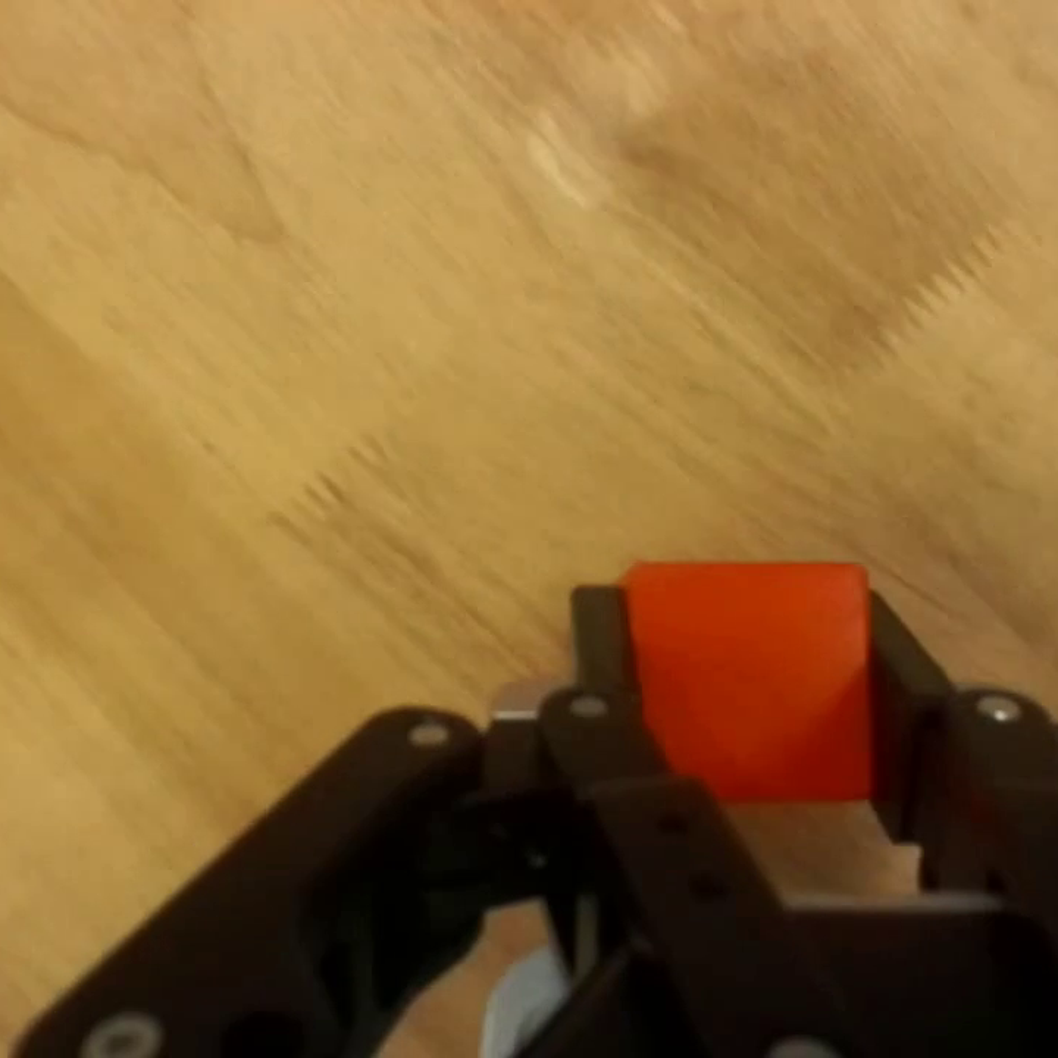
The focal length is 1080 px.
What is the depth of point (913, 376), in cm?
18.4
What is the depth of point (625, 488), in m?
0.182
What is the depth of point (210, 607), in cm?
18.0
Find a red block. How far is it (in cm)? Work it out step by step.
Location: (760, 704)
Edge pixels: (747, 565), (747, 803)
Size in the image = 803 - 565 = 238 px
True size ≈ 3.2 cm
Distance = focal length · true size / size in the image = 1080 · 3.2 / 238 = 14.5 cm
